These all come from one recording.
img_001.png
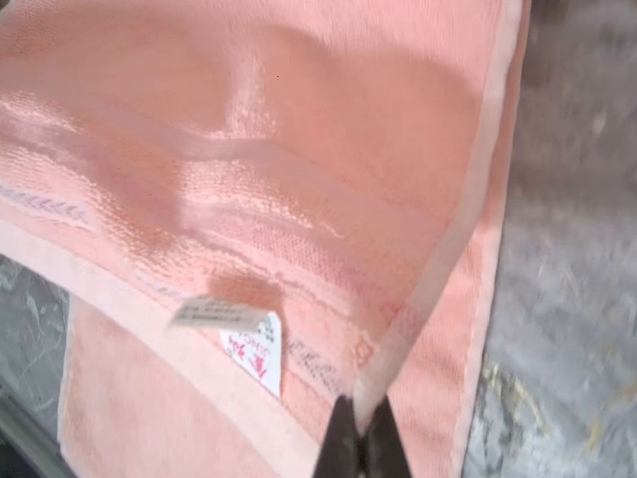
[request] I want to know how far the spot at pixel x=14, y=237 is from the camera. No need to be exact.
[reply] around 7 in
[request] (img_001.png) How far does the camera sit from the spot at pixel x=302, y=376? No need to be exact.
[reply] around 5 in
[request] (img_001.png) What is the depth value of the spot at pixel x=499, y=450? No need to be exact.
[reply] around 8 in
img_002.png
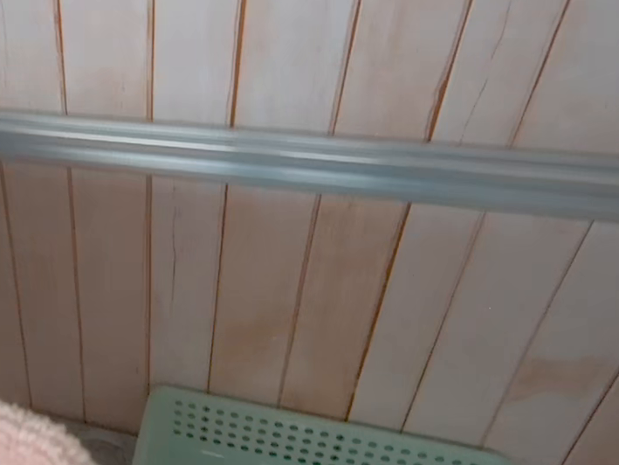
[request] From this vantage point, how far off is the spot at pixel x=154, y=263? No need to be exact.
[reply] around 22 in
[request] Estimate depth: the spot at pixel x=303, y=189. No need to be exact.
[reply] around 19 in
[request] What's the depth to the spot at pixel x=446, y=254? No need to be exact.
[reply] around 22 in
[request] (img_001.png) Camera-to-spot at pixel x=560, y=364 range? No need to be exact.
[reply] around 7 in
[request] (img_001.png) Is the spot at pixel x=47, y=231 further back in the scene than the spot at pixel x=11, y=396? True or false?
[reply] false
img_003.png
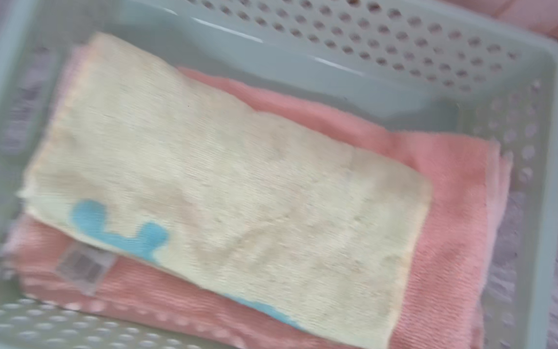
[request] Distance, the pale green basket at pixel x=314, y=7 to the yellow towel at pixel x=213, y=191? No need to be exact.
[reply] around 6 in
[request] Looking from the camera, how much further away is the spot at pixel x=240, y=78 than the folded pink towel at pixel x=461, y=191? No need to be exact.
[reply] around 2 in
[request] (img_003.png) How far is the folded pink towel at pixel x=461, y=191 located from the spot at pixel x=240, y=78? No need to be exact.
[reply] around 7 in
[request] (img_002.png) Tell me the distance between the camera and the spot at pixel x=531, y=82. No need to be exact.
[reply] around 19 in
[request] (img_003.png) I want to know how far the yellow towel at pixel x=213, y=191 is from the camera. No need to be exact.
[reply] around 9 in
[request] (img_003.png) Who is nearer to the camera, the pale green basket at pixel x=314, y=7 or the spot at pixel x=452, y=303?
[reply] the spot at pixel x=452, y=303
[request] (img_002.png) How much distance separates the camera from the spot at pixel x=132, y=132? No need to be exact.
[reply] around 18 in
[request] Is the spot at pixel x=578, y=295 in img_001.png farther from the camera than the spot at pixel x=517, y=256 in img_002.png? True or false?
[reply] false
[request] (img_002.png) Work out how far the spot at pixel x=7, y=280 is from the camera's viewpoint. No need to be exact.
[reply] around 22 in
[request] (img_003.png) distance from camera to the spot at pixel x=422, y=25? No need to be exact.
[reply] around 9 in
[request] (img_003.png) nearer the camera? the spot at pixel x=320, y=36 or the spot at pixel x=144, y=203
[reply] the spot at pixel x=144, y=203
